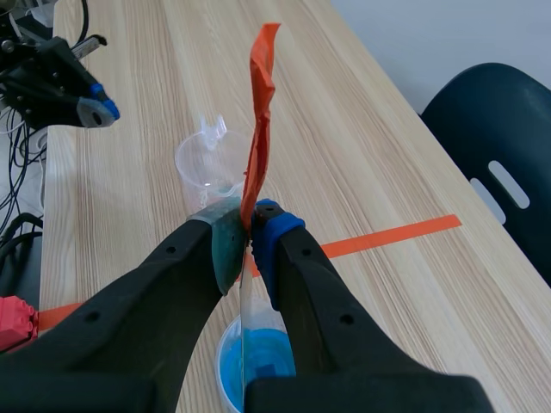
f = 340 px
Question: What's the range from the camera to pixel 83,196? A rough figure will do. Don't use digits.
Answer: Four hundred twenty-four millimetres.

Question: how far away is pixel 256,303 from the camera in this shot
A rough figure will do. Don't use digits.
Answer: Three hundred seventy-two millimetres.

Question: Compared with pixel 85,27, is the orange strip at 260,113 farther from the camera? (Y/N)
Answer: N.

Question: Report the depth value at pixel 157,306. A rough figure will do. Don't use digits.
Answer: Seventy-four millimetres.

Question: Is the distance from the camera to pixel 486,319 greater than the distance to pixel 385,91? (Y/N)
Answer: N.

